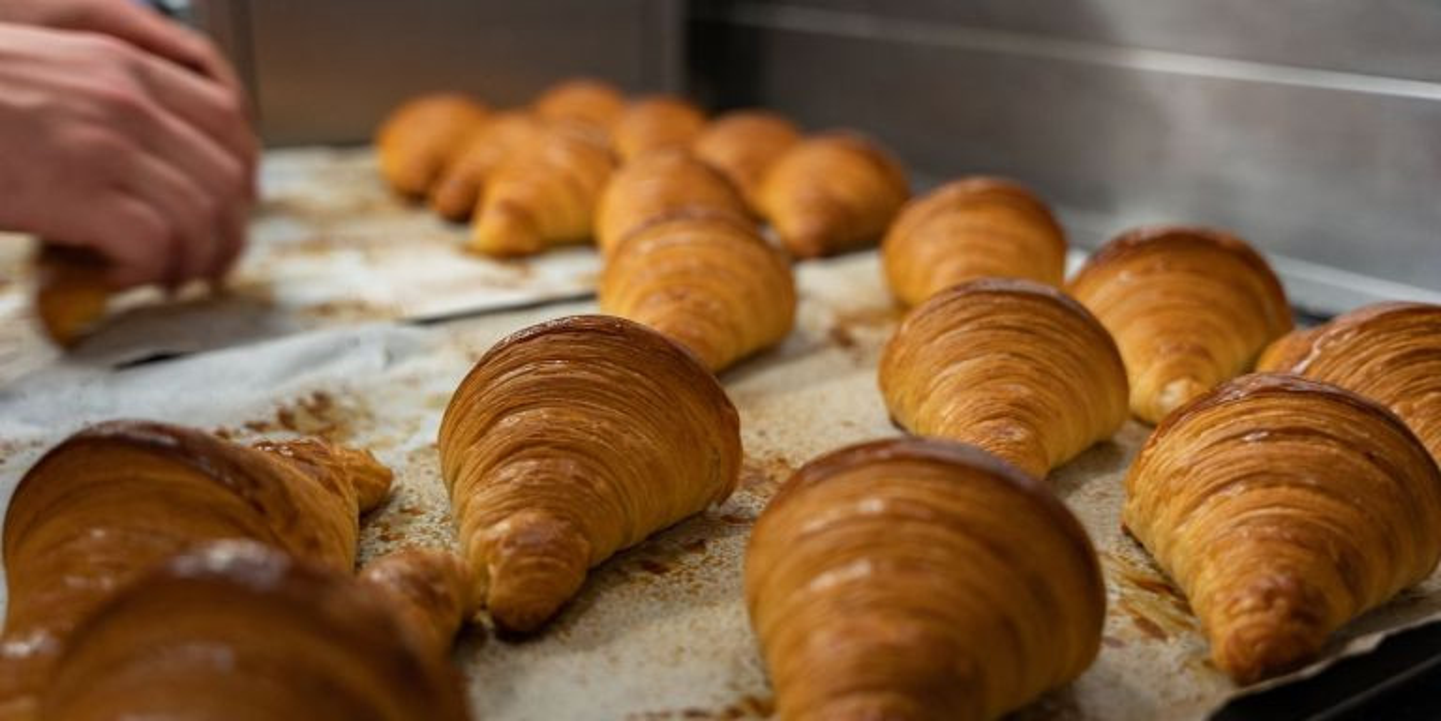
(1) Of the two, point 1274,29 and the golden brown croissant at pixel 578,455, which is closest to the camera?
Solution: the golden brown croissant at pixel 578,455
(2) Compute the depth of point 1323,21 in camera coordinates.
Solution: 76.5 cm
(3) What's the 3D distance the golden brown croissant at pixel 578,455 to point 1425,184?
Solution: 38.0 cm
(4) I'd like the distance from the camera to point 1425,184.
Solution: 73.0 cm
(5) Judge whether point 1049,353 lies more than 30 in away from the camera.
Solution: no
